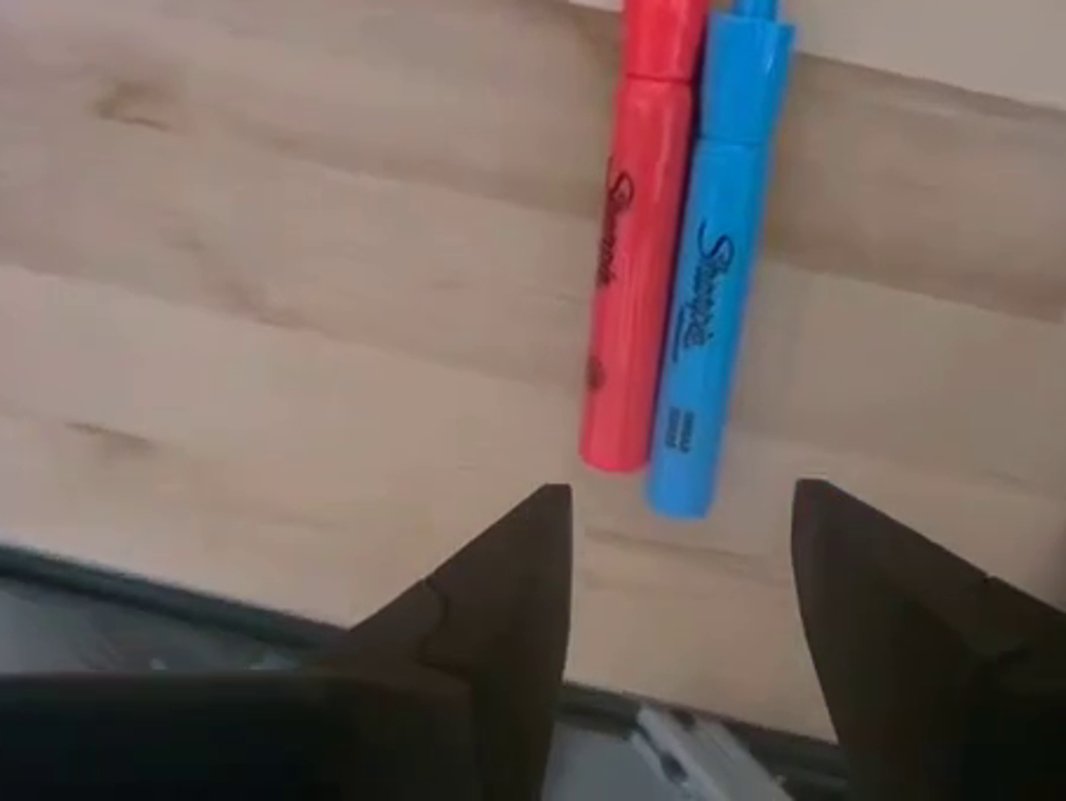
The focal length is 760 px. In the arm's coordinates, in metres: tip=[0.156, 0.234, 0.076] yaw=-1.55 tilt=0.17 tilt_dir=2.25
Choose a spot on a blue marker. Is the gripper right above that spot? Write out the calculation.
Blue marker: at (714, 273)
Going straight down, the gripper lands at: (711, 326)
Gap right in the picture ≈ 0.000 m
Gap up in the picture ≈ 0.012 m
Picture right, in the arm's axes = (cos(yaw), sin(yaw)) = (cos(-1.55), sin(-1.55)) = (0.021, -1.000)
Picture up, in the arm's axes = (-sin(yaw), cos(yaw)) = (1.000, 0.021)
Move = gap right × picture right + gap up × picture up = 0.000 × (0.021, -1.000) + 0.012 × (1.000, 0.021) = (0.012, 0.000) m
Goal = tip + move = (0.156, 0.234) + (0.012, 0.000) = (0.168, 0.234) m
Distance to move = √(0.012² + 0.000²) = 0.012 m
Lined up (within 0.02 m)? 0.012 < 0.02, so yes
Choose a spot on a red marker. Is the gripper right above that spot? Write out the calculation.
Red marker: at (639, 214)
Going straight down, the gripper lands at: (711, 326)
Gap right in the picture ≈ -0.016 m
Gap up in the picture ≈ 0.024 m
Picture right, in the arm's axes = (cos(yaw), sin(yaw)) = (cos(-1.55), sin(-1.55)) = (0.021, -1.000)
Picture up, in the arm's axes = (-sin(yaw), cos(yaw)) = (1.000, 0.021)
Move = gap right × picture right + gap up × picture up = -0.016 × (0.021, -1.000) + 0.024 × (1.000, 0.021) = (0.024, 0.017) m
Goal = tip + move = (0.156, 0.234) + (0.024, 0.017) = (0.180, 0.251) m
Distance to move = √(0.024² + 0.017²) = 0.029 m
Lined up (within 0.02 m)? 0.029 ≥ 0.02, so no
